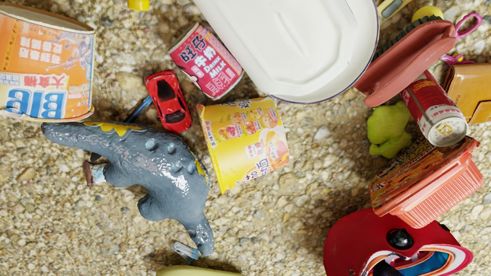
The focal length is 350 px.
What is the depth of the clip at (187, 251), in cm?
69.3
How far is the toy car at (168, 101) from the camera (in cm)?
53.7
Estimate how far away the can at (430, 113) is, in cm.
50.5
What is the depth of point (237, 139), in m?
0.470
